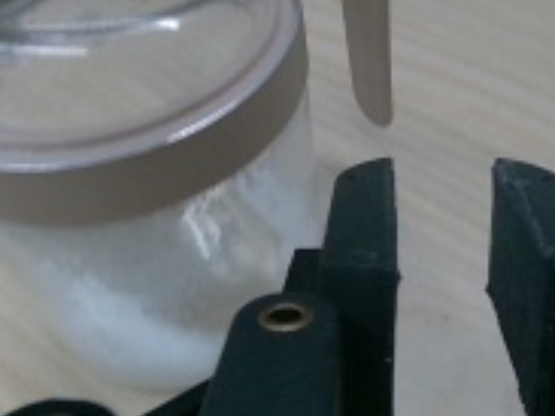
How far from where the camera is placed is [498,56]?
0.826 feet

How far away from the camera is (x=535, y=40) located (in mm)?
255

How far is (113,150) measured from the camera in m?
0.112

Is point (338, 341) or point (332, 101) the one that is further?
point (332, 101)

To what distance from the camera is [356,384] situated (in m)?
0.077

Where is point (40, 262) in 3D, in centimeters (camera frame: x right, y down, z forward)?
(-4.5, 1.0, 13.7)

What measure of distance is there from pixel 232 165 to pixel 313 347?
0.208ft

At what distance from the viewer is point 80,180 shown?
4.49 inches

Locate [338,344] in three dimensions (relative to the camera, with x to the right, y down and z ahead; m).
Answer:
(0.006, 0.014, 0.067)

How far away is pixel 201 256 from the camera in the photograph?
141 mm

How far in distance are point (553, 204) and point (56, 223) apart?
0.084 m

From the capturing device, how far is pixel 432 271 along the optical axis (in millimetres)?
196

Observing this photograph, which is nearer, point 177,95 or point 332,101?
point 177,95

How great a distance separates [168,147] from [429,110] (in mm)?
146

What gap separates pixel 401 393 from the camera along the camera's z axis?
175 mm

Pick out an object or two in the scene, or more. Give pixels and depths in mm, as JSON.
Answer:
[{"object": "jar", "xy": [95, 113], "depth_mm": 112}]

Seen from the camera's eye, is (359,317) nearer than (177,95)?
Yes

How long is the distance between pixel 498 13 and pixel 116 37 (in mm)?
209
